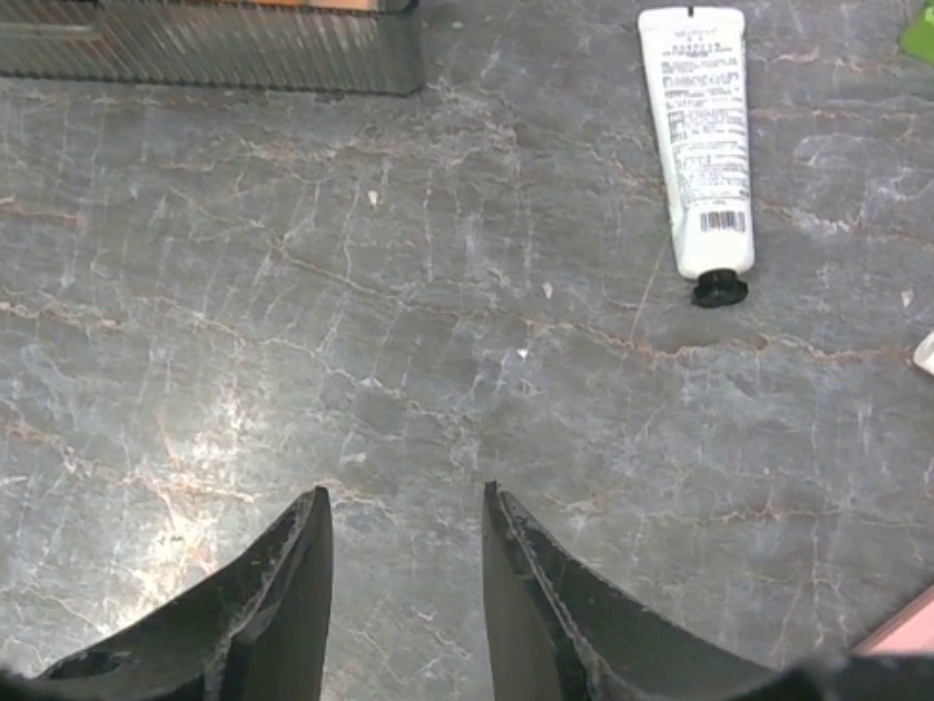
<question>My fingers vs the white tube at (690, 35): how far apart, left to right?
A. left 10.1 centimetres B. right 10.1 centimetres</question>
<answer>B</answer>
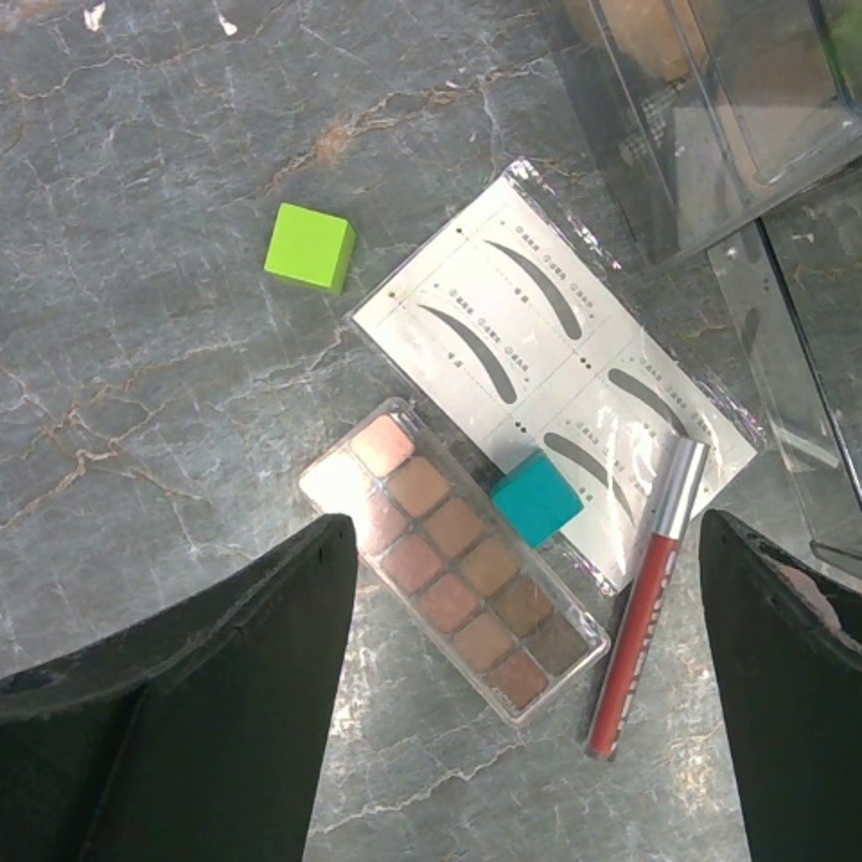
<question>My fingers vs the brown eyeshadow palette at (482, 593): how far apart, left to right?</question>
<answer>left 1.8 centimetres</answer>
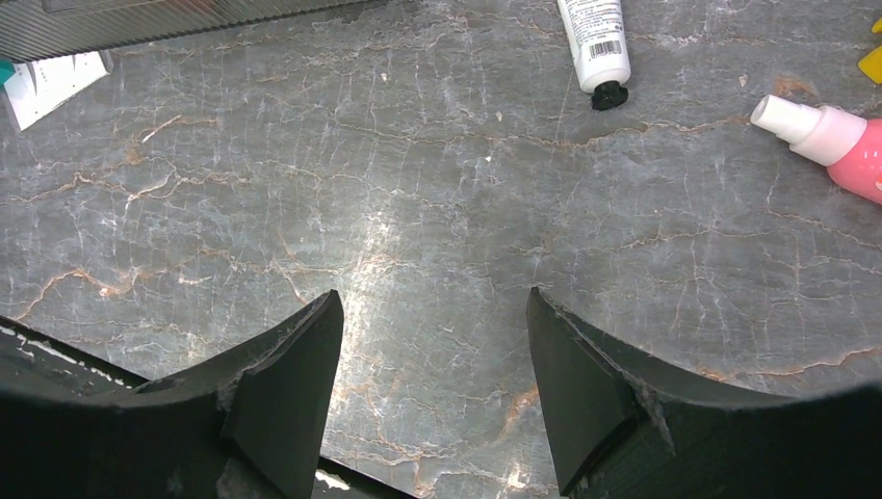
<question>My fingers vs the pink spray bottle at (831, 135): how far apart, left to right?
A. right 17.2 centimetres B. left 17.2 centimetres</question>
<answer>A</answer>
